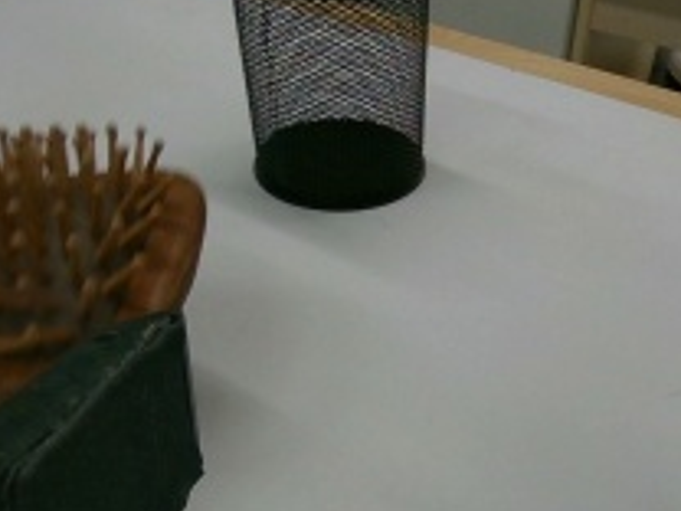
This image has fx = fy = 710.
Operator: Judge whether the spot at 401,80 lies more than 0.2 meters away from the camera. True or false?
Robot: true
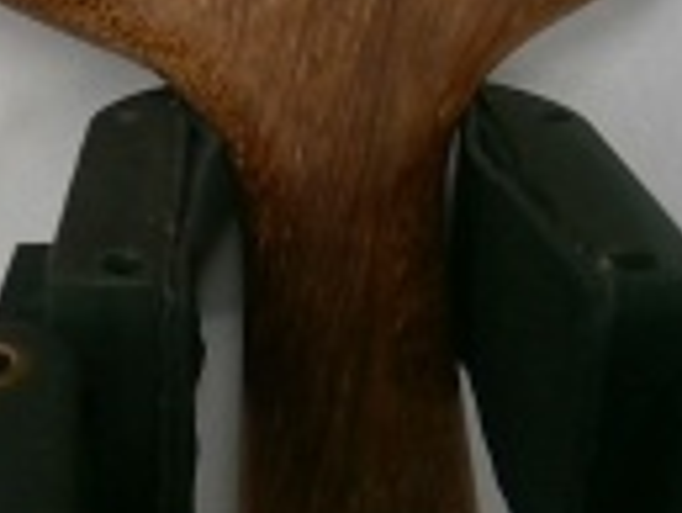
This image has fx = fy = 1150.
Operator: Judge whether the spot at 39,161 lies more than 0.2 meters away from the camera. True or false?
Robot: false
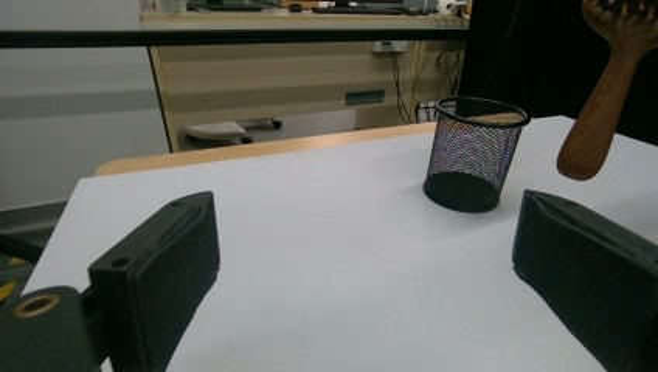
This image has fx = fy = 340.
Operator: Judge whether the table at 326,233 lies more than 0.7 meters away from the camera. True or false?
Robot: false
